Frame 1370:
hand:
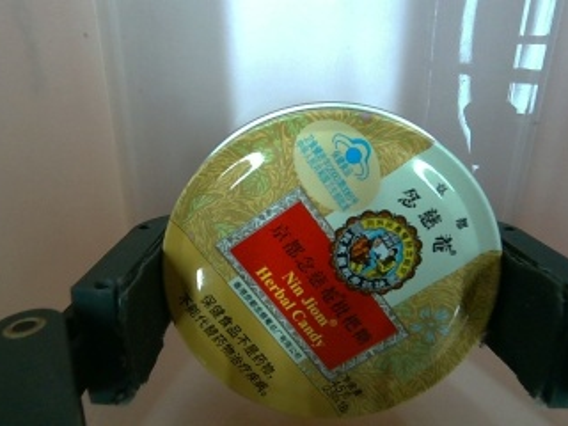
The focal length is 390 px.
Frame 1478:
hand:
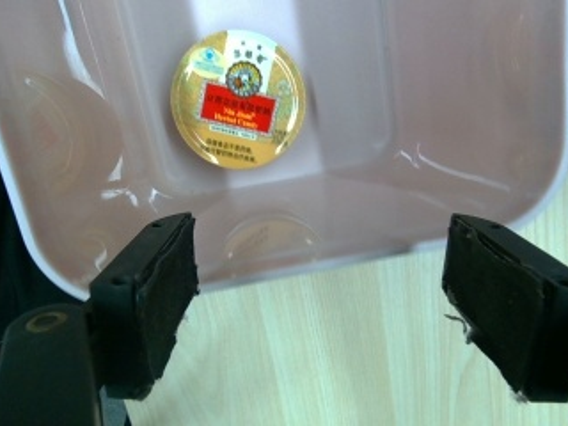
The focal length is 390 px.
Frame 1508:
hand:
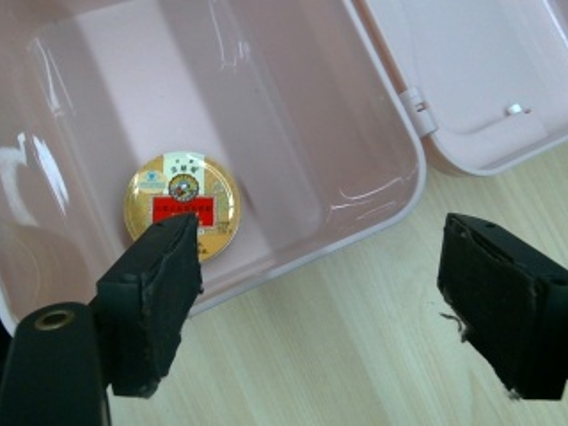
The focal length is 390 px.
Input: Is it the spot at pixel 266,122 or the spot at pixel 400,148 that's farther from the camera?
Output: spot at pixel 266,122
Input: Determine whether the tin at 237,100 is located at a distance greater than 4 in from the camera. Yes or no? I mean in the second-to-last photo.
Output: Yes.
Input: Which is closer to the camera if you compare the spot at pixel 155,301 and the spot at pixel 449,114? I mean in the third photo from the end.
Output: spot at pixel 155,301
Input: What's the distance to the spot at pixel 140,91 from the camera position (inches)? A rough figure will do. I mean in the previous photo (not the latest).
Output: 8
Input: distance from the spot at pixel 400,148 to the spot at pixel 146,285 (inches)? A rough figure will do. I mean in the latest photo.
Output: 5
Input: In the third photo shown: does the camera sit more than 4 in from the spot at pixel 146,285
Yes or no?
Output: No.
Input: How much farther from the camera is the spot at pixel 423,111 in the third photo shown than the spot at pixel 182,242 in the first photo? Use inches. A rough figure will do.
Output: 3
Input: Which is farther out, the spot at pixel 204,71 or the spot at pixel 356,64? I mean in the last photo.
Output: spot at pixel 204,71
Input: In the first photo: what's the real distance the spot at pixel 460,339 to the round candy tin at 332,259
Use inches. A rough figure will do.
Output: 1
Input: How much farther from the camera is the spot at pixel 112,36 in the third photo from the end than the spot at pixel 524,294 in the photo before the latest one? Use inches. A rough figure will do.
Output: 2
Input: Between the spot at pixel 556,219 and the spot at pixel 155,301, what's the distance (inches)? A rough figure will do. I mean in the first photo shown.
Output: 6
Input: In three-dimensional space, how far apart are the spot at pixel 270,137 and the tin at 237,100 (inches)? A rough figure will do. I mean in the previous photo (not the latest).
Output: 1
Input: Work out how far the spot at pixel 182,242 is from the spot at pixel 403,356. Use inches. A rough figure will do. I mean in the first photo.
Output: 2
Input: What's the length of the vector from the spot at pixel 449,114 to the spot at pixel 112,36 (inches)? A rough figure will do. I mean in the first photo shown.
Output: 4
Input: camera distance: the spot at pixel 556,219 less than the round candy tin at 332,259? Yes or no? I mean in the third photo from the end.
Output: No.
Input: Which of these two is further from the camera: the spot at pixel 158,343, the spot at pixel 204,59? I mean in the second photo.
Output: spot at pixel 204,59
